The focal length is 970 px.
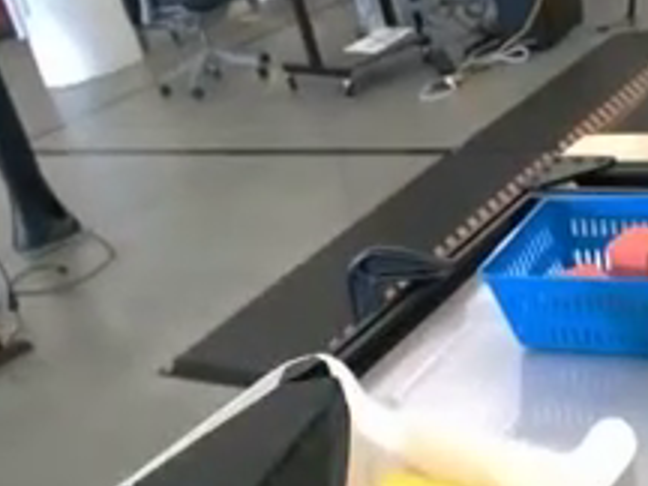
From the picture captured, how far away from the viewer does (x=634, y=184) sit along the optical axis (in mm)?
797

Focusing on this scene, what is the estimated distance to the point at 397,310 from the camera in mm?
680

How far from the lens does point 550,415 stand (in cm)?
53.1

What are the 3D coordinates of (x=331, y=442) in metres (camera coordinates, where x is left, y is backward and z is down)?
(-0.001, -0.095, 0.019)

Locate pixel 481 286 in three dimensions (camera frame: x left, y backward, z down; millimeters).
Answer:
(-115, -696, 31)

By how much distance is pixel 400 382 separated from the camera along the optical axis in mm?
610

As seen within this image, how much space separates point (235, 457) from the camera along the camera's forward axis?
3.23 inches

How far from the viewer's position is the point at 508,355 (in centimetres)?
60.4

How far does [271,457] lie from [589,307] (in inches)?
19.59

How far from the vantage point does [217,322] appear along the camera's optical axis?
2.794 metres

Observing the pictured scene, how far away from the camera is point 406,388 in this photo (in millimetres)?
600

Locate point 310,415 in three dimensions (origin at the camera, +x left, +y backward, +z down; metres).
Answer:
(0.001, -0.091, 0.016)

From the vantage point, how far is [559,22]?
15.184 ft
